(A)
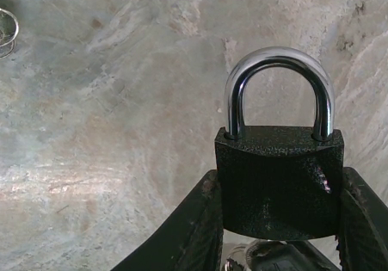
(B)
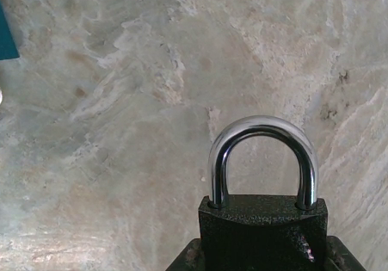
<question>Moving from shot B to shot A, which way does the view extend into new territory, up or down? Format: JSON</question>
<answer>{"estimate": "down"}</answer>
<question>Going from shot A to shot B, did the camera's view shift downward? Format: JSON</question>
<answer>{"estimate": "no"}</answer>
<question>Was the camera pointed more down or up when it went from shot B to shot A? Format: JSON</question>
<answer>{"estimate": "down"}</answer>
